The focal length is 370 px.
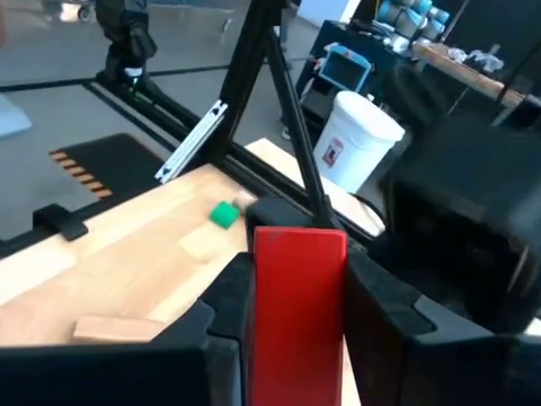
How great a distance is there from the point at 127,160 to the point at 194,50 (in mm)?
2013

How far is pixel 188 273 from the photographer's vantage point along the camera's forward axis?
1.372 ft

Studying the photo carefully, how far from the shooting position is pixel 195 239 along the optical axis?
464mm

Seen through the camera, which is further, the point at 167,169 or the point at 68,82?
the point at 68,82

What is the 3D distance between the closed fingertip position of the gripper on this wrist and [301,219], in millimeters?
64

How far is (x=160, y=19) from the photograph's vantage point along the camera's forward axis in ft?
11.22

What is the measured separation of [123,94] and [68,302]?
435 millimetres

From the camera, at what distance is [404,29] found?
252.7 centimetres

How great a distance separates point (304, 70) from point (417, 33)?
2.664 ft

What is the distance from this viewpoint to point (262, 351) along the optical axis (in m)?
0.10

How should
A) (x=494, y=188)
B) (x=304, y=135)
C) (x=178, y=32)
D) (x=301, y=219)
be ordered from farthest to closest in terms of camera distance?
(x=178, y=32)
(x=304, y=135)
(x=301, y=219)
(x=494, y=188)

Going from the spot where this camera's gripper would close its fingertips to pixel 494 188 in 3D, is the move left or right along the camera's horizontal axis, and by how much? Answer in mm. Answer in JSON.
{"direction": "right", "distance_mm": 59}

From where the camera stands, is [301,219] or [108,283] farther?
[108,283]

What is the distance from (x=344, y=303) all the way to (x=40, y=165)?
174.2 cm

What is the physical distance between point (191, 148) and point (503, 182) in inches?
18.52

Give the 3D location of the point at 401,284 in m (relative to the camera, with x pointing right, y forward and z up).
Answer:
(0.030, 0.083, -0.018)

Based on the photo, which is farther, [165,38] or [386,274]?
[165,38]

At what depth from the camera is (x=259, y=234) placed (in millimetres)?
96

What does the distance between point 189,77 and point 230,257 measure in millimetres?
2700

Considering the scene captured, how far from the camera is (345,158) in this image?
2.14m

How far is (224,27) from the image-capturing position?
3.96 meters

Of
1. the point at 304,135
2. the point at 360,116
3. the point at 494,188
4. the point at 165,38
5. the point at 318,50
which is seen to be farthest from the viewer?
the point at 165,38

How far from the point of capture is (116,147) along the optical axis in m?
1.70

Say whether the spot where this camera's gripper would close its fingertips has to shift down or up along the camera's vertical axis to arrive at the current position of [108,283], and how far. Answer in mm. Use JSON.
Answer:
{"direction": "down", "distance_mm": 63}

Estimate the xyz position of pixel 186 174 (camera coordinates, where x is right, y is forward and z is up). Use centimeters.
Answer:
(-13.0, 56.3, 4.4)

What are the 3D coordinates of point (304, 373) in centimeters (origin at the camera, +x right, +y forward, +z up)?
(0.9, 9.6, -4.5)

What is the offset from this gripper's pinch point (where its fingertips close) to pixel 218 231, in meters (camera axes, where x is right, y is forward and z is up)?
(-0.078, 0.382, -0.020)
